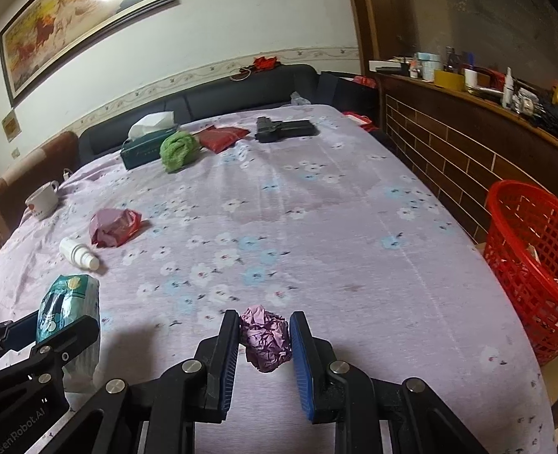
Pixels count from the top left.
Operator: Now determine: the green cloth at (178,151) or the red packet at (223,136), which is farther from the camera? Answer in a sentence.
Robot: The red packet is further away.
Operator: Is the white bottle at (79,252) farther from the camera than the crumpled purple paper ball at (267,341), or is it the other way around? Answer in a sentence.
Robot: The white bottle lies farther out.
Operator: Quick one: the spot at (213,73) or the tissue box at (147,147), which is farther out from the camera? Answer in a sentence.
Robot: My answer is the spot at (213,73).
Operator: Guess how far the purple-red wrapper at (114,225) is from the lens. (Unit: centimetres) Tell me briefly.
Robot: Estimated at 25.4 centimetres.
Operator: Is the bed at (308,215) less than 20 centimetres away from where the picture was taken?
Robot: No
Operator: Could you work out the distance between the green cloth at (178,151) and the crumpled purple paper ball at (267,341)? (Unit: centimetres) Answer in a sentence.
Robot: My estimate is 39.6 centimetres.
Operator: Farther one, the spot at (369,263) or the spot at (191,90)? Answer in a sentence.
Robot: The spot at (191,90) is farther.
Operator: Range to the spot at (250,161)? (Unit: centimetres) Tell me briefly.
Robot: 38.0 centimetres or so.
